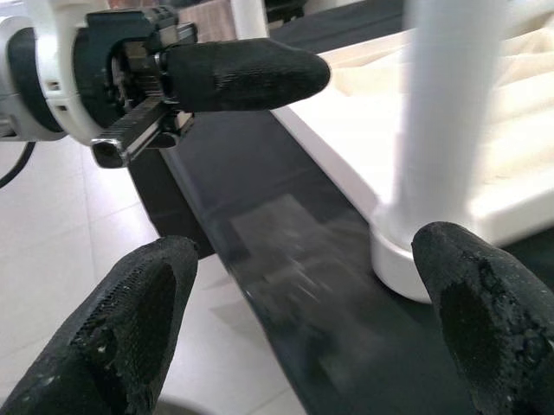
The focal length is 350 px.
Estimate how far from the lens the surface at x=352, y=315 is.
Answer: The camera is 18.9 cm from the surface at x=352, y=315.
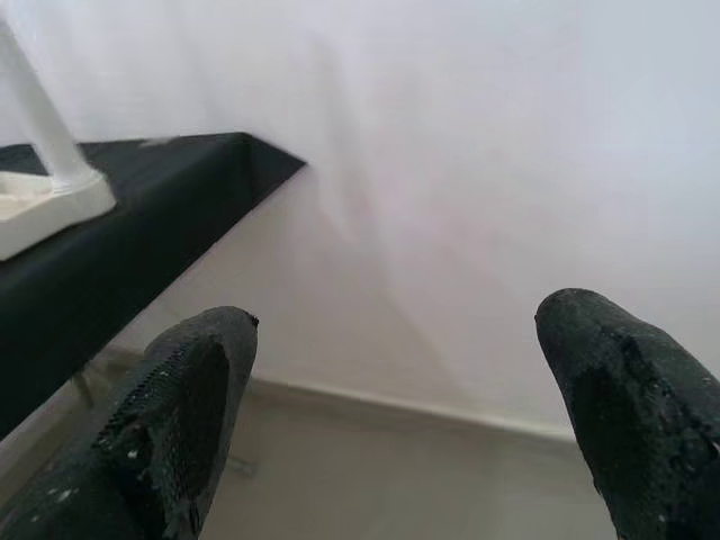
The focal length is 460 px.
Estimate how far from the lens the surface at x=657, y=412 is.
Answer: The camera is 6.4 cm from the surface at x=657, y=412.
